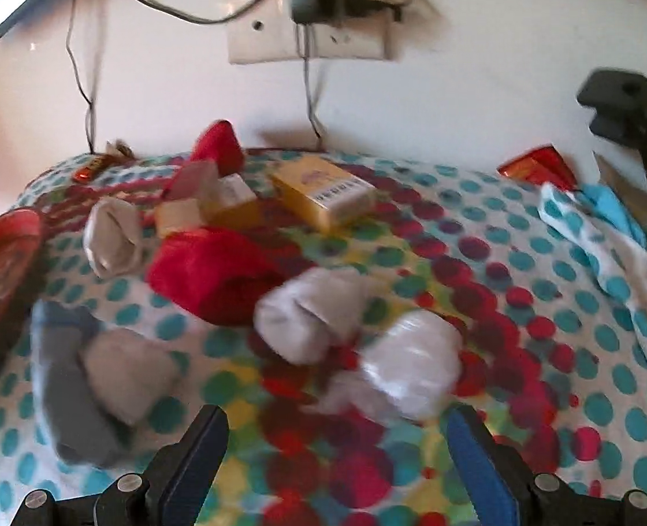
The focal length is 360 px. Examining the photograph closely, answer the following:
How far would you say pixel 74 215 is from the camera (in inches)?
14.73

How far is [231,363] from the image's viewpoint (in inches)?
8.06

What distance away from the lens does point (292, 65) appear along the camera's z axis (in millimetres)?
341

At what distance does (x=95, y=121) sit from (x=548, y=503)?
2.047 feet

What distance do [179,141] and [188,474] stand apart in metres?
0.460

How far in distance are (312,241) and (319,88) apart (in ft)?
0.616

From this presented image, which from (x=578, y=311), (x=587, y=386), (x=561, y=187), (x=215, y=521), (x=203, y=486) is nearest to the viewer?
(x=203, y=486)

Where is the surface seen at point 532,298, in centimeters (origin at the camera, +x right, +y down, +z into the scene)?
(15.0, 2.1, 22.4)

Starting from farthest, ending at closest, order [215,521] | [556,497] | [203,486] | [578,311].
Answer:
[578,311], [215,521], [203,486], [556,497]

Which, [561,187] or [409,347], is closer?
[409,347]

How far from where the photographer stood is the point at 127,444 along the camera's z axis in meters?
0.166

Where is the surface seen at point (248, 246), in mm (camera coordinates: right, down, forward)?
(-50, -12, 233)

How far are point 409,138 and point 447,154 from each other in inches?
1.77

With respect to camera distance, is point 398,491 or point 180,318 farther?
point 180,318

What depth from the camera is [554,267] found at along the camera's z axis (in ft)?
0.805

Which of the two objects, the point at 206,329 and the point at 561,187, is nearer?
the point at 206,329

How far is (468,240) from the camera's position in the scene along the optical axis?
273mm

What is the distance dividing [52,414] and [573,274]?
36.4cm

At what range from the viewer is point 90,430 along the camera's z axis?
14.0 centimetres

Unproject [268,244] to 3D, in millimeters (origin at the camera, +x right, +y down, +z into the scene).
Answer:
(-44, -16, 285)

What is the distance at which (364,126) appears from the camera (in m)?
0.372

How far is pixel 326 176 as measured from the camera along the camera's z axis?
0.982 feet

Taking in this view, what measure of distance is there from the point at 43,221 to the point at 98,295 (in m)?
0.150
